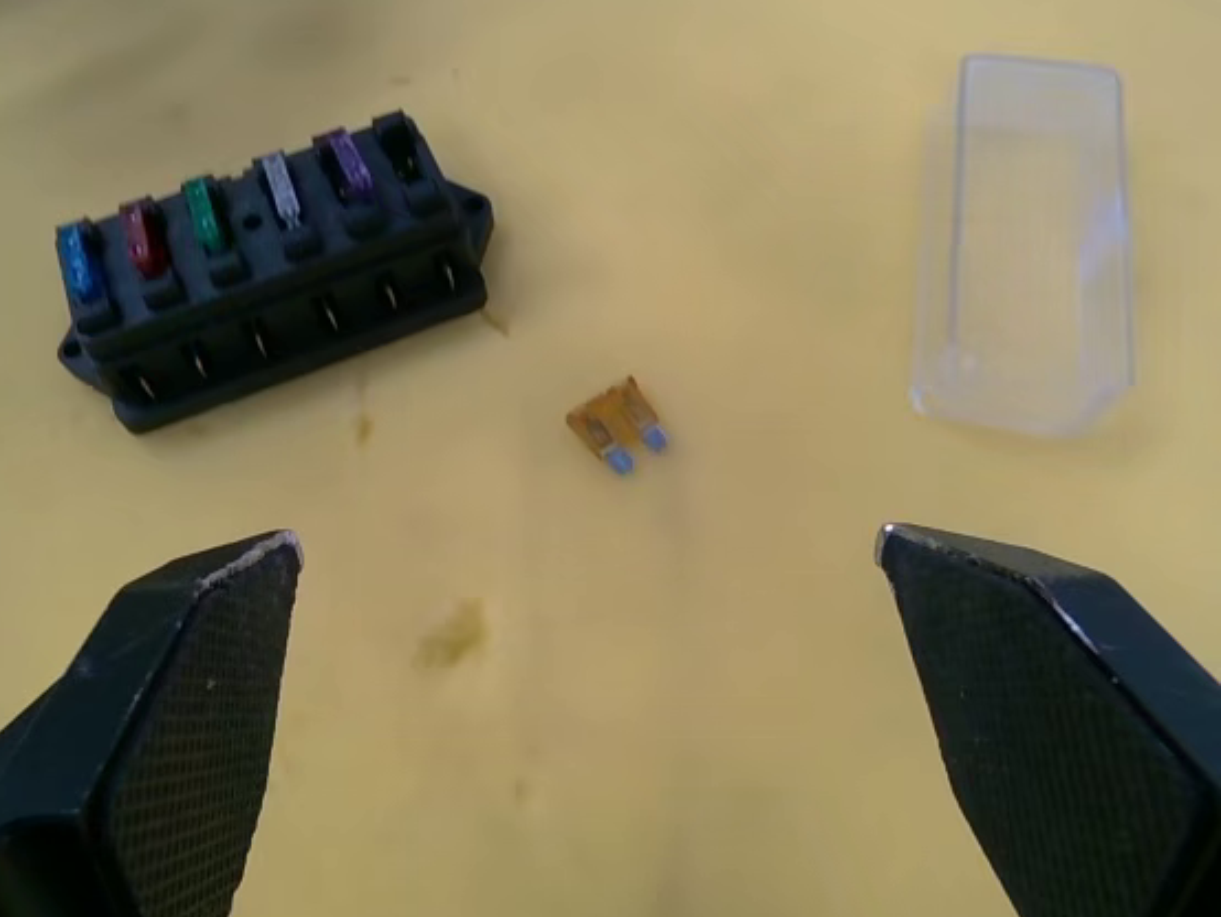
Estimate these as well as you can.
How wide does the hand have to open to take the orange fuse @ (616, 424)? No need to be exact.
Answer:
The orange fuse @ (616, 424) is roughly 0.02 m across.
